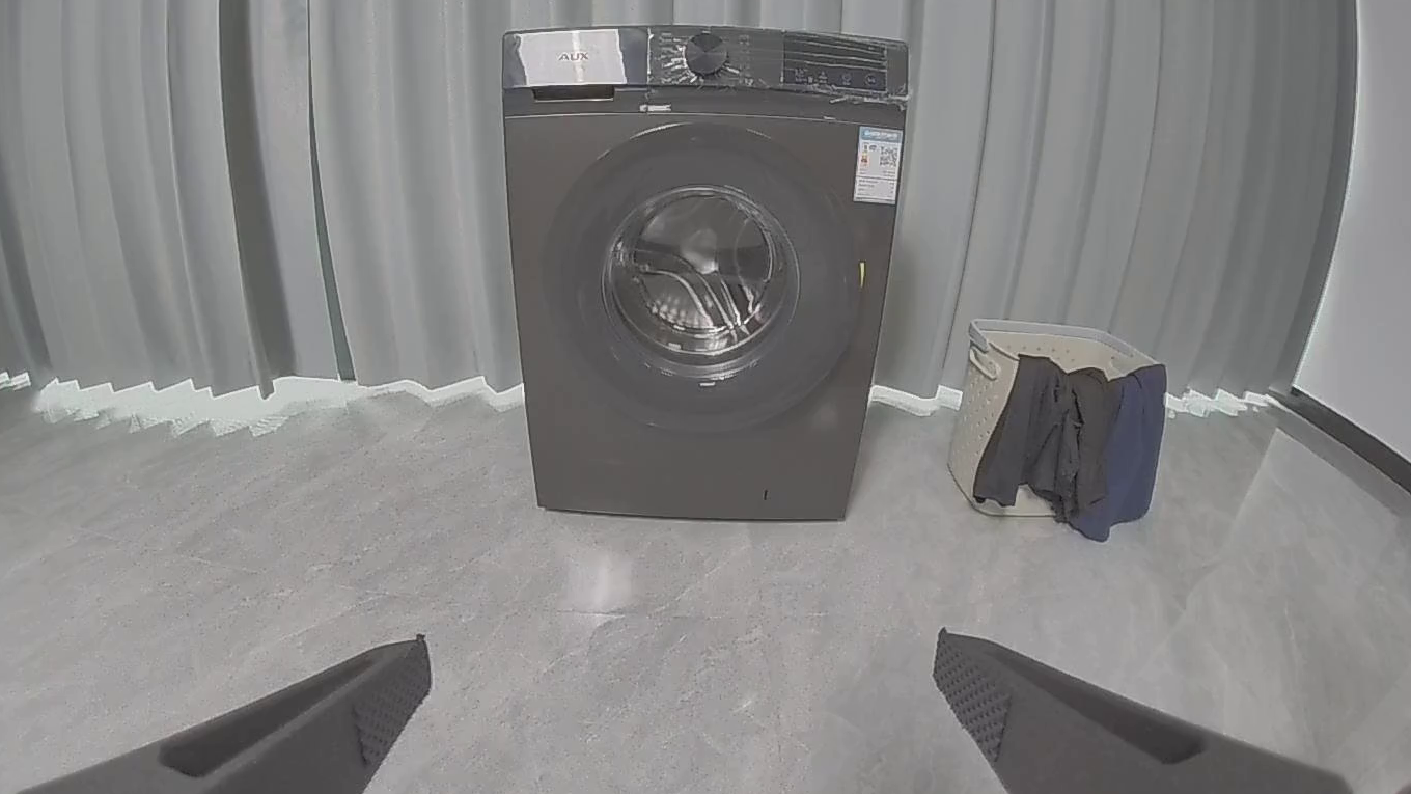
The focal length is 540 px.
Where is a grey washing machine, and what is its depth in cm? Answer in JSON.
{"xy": [702, 185], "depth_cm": 75.8}
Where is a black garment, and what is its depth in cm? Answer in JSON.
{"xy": [1048, 444], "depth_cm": 86.1}
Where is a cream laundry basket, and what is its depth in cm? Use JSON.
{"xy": [986, 356], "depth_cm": 97.1}
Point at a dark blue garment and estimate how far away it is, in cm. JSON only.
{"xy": [1138, 422], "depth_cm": 82.7}
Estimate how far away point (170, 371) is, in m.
1.317
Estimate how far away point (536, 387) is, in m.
0.901
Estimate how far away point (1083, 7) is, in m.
1.032
